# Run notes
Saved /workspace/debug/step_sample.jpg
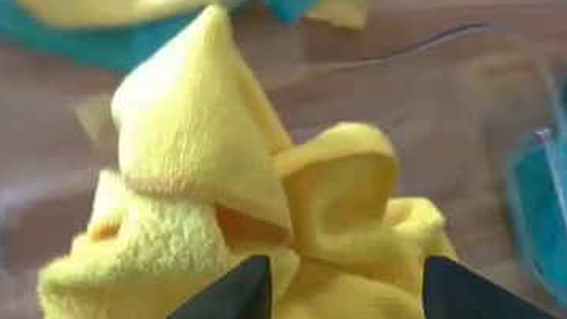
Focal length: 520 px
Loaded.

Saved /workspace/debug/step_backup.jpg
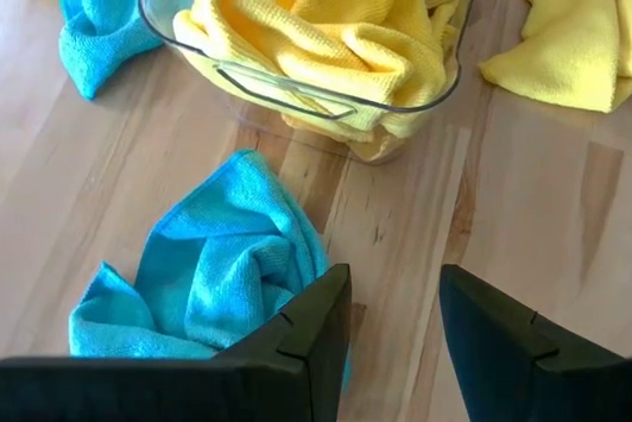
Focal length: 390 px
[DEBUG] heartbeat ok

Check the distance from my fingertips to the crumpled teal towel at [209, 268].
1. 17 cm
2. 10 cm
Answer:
1
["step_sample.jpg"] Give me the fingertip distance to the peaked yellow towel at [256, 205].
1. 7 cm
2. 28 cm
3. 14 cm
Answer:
1
